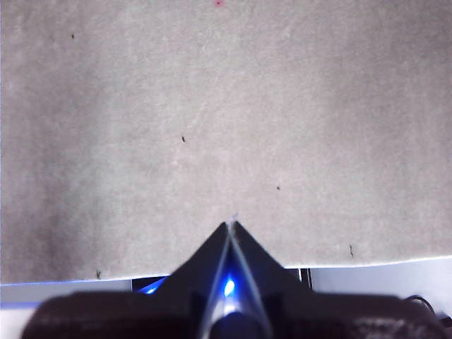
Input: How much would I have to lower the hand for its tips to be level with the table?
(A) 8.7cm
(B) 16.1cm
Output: (B)
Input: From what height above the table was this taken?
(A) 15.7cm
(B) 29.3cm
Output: (B)
